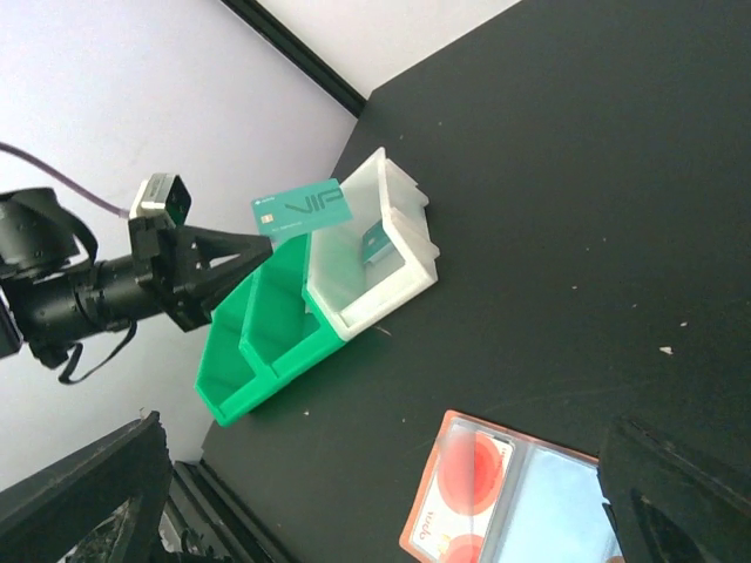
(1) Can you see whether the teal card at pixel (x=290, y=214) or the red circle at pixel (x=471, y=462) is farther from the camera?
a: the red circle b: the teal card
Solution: b: the teal card
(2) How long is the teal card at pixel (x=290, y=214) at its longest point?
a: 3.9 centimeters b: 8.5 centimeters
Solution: b: 8.5 centimeters
